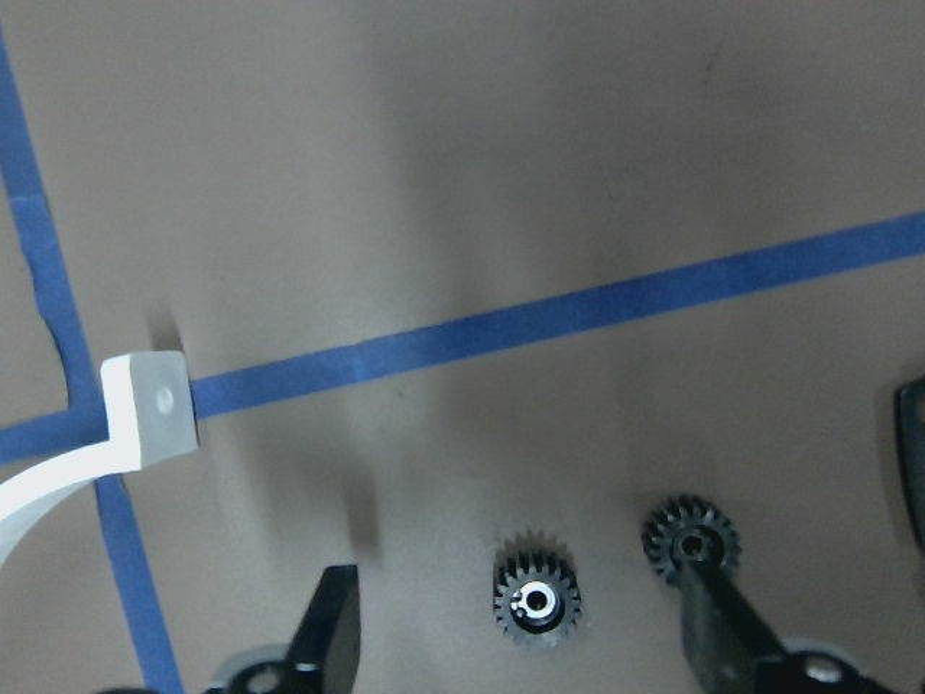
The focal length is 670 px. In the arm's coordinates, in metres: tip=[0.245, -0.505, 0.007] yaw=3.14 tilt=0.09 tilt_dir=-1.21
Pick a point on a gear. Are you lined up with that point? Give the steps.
Gear: pixel (685, 531)
Spot straight below the gripper: (517, 580)
Gap right in the image ≈ 0.041 m
Gap up in the image ≈ 0.012 m
Image right, in the arm's axes = (cos(yaw), sin(yaw)) = (cos(3.14), sin(3.14)) = (-1.000, 0.002)
Image up, in the arm's axes = (-sin(yaw), cos(yaw)) = (-0.002, -1.000)
Move = gap right × image right + gap up × image up = 0.041 × (-1.000, 0.002) + 0.012 × (-0.002, -1.000) = (-0.041, -0.012) m
Target = tip + move = (0.245, -0.505) + (-0.041, -0.012) = (0.204, -0.517) m
Distance to move = √((-0.041)² + (-0.012)²) = 0.043 m
Lined up (within 0.02 m)? 0.043 ≥ 0.02, so no
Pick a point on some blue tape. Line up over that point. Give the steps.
Blue tape: pixel (714, 281)
Spot straight below the gripper: (517, 580)
Gap right in the image ≈ 0.050 m
Gap up in the image ≈ 0.073 m
Image right, in the arm's axes = (cos(yaw), sin(yaw)) = (cos(3.14), sin(3.14)) = (-1.000, 0.002)
Image up, in the arm's axes = (-sin(yaw), cos(yaw)) = (-0.002, -1.000)
Move = gap right × image right + gap up × image up = 0.050 × (-1.000, 0.002) + 0.073 × (-0.002, -1.000) = (-0.050, -0.073) m
Target = tip + move = (0.245, -0.505) + (-0.050, -0.073) = (0.195, -0.578) m
Distance to move = √((-0.050)² + (-0.073)²) = 0.088 m
Lined up to begin with (within 0.02 m)? 0.088 ≥ 0.02, so no
